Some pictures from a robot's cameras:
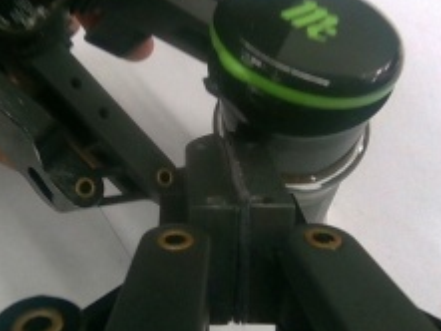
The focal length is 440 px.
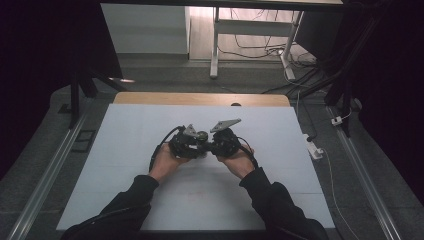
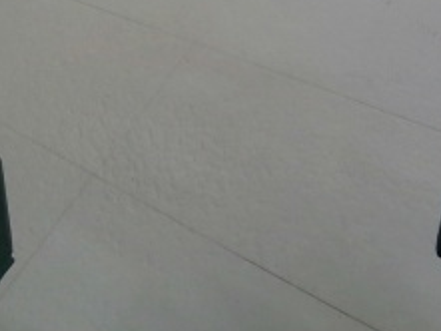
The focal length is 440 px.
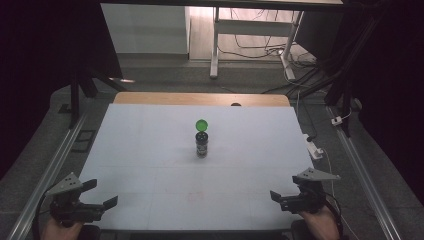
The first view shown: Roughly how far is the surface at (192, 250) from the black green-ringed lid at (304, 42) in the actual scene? 4.7 cm.
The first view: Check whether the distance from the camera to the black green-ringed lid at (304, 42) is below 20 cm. Yes.
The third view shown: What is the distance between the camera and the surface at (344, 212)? 18.6 cm.
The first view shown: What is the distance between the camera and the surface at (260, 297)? 8.1 cm.
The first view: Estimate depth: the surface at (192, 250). 6.9 cm.
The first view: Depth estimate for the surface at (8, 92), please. 9.1 cm.
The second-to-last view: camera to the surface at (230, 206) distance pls 19.0 cm.
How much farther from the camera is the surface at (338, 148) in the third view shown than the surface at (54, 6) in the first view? 10.5 cm.
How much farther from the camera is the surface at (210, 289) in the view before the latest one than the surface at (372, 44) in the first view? 8.6 cm.
